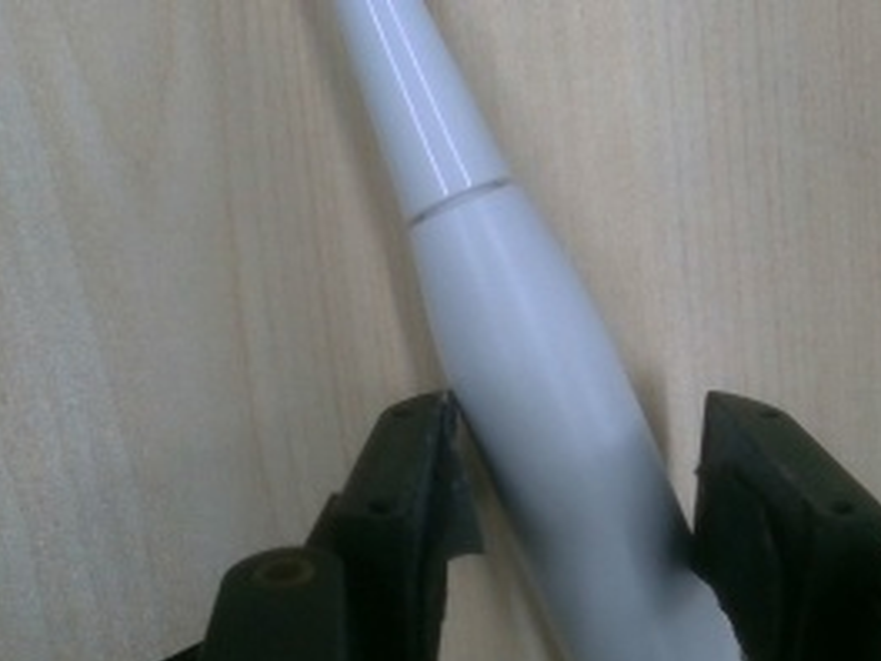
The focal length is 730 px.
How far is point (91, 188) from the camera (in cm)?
10.9
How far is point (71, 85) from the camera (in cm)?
10.6
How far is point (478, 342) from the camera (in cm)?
9.0
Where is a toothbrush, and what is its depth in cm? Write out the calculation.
Position in the image: (532, 368)
Endpoints: (474, 436), (625, 374)
Apparent size = √((625 − 474)² + (436 − 374)²) = 163 px
Physical size ≈ 2.1 cm
Distance from the camera = focal length × physical size ÷ apparent size = 730 × 2.1 ÷ 163 = 9.4 cm
